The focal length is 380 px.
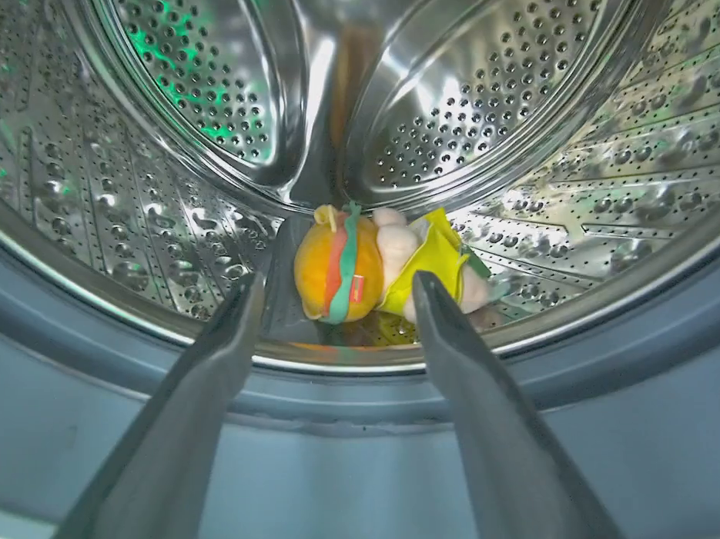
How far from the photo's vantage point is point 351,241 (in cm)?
28.6

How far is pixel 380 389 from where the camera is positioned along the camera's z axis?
7.27 inches

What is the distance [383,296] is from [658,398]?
0.19 metres

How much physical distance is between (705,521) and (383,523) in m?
0.10

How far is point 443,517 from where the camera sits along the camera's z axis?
13.5 centimetres

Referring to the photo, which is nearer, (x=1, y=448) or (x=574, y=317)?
(x=1, y=448)

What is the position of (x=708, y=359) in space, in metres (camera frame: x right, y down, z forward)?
(0.109, 0.028, 0.118)

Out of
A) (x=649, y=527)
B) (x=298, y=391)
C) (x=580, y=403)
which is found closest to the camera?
(x=649, y=527)

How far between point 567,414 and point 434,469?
2.12 inches

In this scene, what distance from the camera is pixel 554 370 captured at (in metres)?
0.15

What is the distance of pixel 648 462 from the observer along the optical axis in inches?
4.56

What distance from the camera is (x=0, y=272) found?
146 mm

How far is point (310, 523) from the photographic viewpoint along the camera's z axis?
0.463 feet

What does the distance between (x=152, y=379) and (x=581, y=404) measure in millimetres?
180

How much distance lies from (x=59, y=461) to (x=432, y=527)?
134 mm

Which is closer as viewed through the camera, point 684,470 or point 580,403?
point 684,470

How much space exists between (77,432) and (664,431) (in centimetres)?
20.3

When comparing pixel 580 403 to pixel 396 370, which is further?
pixel 396 370

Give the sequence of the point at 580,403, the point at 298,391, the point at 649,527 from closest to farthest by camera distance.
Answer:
the point at 649,527 < the point at 580,403 < the point at 298,391

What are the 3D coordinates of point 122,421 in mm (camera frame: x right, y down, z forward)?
(-98, 63, 150)

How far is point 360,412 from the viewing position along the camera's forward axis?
17.8 cm

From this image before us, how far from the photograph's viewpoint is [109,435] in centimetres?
14.3

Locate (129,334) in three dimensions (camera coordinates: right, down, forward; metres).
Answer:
(-0.111, 0.031, 0.175)
